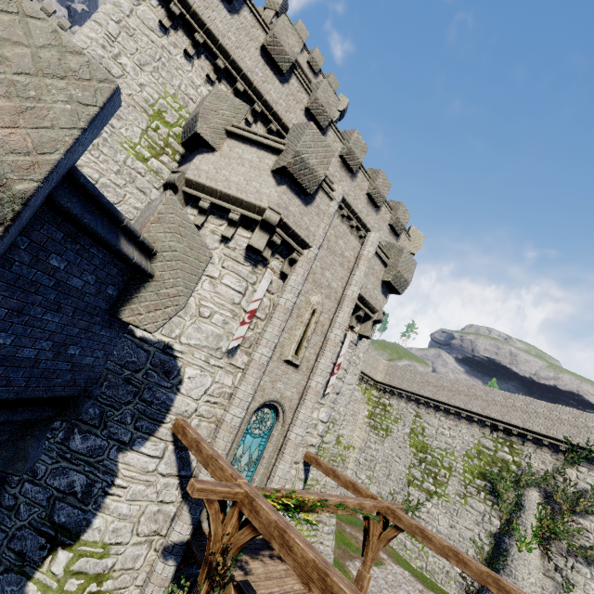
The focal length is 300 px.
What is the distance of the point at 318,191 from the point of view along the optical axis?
34.6 ft

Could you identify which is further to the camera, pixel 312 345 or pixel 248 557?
pixel 312 345

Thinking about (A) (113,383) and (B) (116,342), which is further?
(A) (113,383)

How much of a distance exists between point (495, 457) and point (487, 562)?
7.51 meters

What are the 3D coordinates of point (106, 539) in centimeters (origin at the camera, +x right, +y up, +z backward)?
(-466, -593, -726)

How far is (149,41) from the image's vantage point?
1015 centimetres

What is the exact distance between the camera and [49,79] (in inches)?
85.2

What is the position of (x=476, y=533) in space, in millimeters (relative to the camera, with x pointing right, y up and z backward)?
(14380, -18914, -23781)

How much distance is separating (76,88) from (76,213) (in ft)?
4.36

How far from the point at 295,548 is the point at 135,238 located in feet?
17.0

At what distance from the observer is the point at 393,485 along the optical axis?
95.8ft

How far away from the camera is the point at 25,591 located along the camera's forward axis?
22.3 ft

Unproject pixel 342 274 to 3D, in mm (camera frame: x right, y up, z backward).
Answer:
(1918, 949, -12398)

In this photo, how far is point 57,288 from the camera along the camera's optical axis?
3.56 meters

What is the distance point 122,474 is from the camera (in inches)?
298

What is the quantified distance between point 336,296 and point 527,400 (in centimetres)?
2396

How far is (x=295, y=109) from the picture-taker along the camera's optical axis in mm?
14039

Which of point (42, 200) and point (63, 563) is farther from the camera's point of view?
point (63, 563)

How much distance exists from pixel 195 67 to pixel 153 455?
13287 millimetres

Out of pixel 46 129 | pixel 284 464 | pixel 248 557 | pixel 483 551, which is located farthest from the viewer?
pixel 483 551

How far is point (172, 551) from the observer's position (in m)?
7.83

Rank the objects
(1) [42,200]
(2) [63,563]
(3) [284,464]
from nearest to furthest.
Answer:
(1) [42,200], (2) [63,563], (3) [284,464]

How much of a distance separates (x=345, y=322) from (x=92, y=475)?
9.06 m
